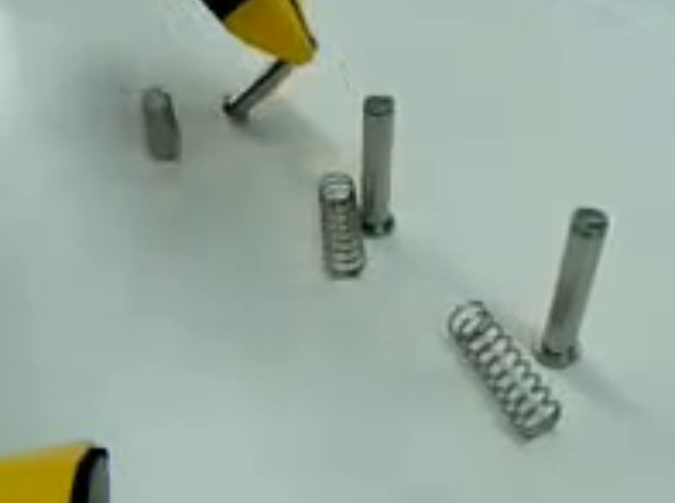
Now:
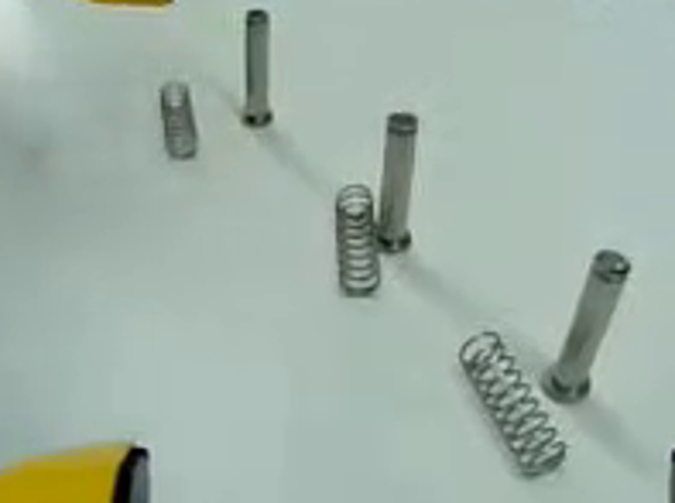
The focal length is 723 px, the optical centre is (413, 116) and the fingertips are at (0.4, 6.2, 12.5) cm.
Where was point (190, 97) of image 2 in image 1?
[170, 102]
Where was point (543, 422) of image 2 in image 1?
[534, 384]
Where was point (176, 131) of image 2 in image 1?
[158, 135]
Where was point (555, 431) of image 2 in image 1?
[548, 392]
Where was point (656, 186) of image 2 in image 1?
[635, 163]
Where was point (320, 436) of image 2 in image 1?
[311, 413]
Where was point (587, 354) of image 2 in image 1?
[574, 316]
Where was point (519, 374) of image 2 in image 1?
[508, 340]
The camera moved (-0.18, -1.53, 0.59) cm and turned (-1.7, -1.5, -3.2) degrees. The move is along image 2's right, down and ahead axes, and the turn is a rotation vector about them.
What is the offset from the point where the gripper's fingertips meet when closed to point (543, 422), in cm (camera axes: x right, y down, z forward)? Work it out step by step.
Same point in image 1: (534, 384)
Lens distortion: too large to triangulate
Estimated depth ≈ 20.4 cm
Right of the camera ≈ 4.0 cm
Down from the camera ≈ 9.4 cm
Offset = (right, down, depth) − fingertips = (4.0, 9.4, 20.4) − (0.4, 6.2, 12.5) = (3.6, 3.2, 7.9) cm
Would the fingertips close on that exact spot? no
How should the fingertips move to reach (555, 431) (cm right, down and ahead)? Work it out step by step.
Same point in image 1: (548, 392)
Lens distortion: too large to triangulate
Estimated depth ≈ 20.1 cm
Right of the camera ≈ 4.3 cm
Down from the camera ≈ 9.6 cm
Offset = (right, down, depth) − fingertips = (4.3, 9.6, 20.1) − (0.4, 6.2, 12.5) = (3.9, 3.4, 7.6) cm
Would the fingertips close on that exact spot? no
